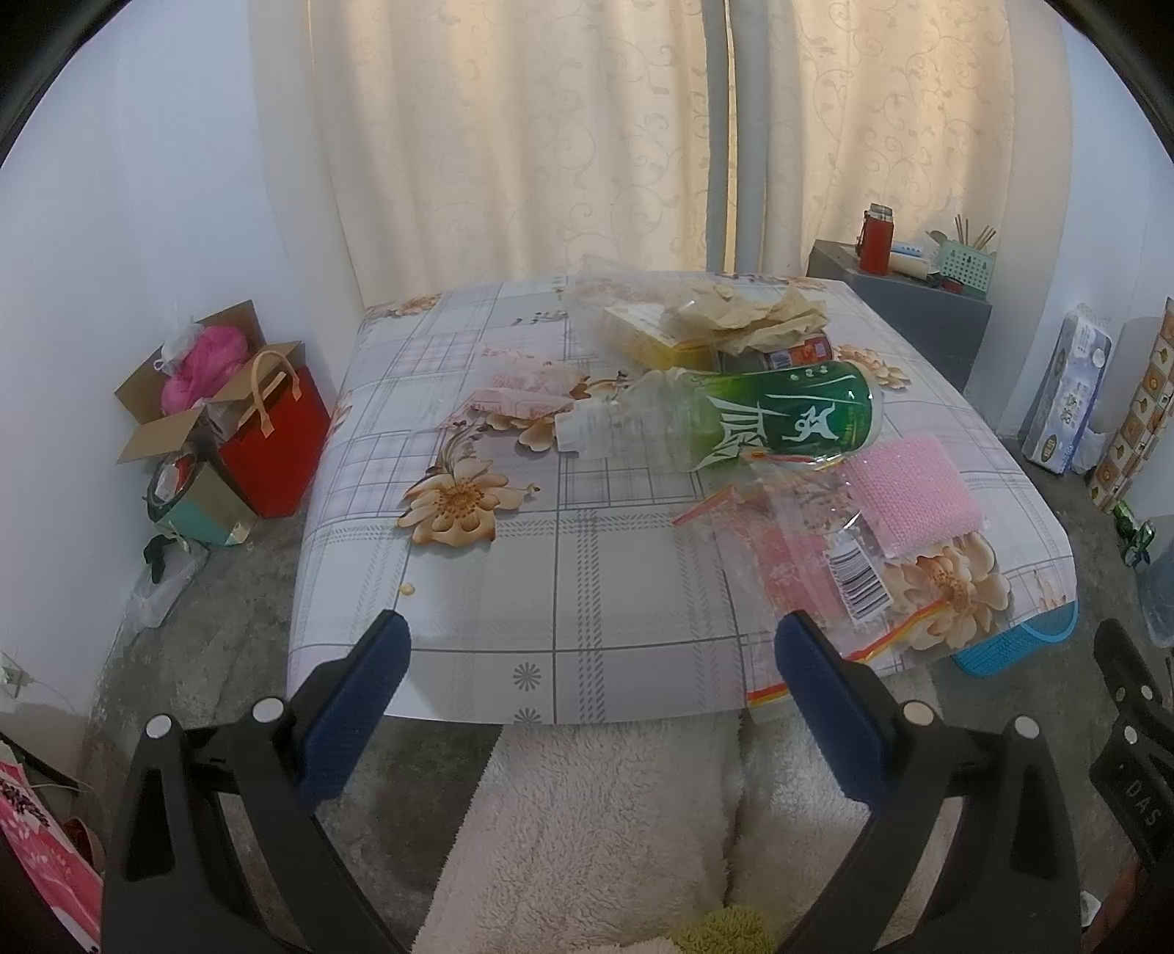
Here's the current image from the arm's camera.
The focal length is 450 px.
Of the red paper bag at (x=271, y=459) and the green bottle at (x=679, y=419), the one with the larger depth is the red paper bag.
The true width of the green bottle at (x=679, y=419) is two inches.
